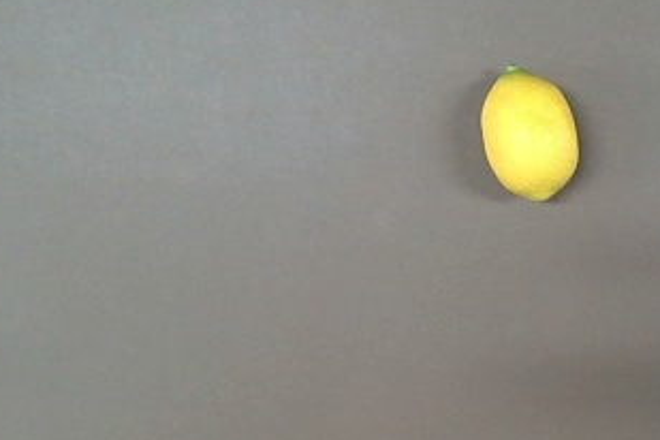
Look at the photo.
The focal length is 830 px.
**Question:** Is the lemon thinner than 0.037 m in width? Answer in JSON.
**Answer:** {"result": false}

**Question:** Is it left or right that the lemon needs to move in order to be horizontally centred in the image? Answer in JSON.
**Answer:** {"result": "left"}

